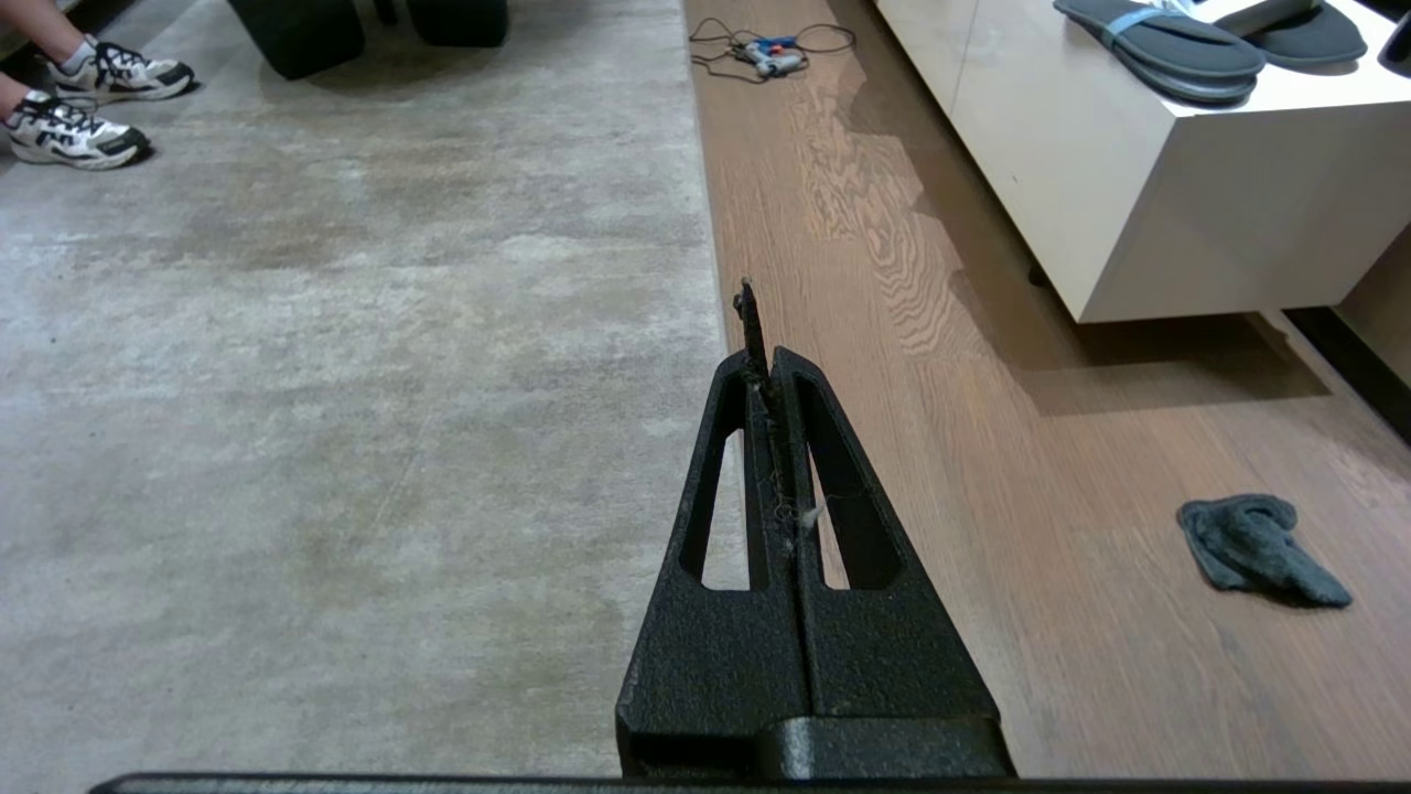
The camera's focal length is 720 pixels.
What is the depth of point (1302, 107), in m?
0.740
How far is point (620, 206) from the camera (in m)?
1.330
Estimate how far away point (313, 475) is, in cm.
93.7
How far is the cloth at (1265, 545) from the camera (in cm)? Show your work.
Real size ≈ 11.4 cm
Opposite edges: (1258, 592), (1274, 497)
Size in the image = √((1274 - 1258)² + (592 - 497)²) = 96 px
Distance from the camera = focal length × real size / size in the image = 720 × 11.4 / 96 = 85.5 cm
